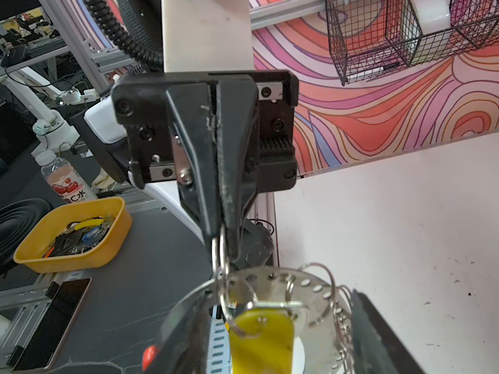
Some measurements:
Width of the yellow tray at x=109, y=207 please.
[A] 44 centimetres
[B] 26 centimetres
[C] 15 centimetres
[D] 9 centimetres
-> B
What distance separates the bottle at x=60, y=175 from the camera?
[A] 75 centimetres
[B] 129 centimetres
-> A
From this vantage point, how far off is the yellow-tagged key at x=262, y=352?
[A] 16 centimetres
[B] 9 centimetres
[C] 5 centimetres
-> B
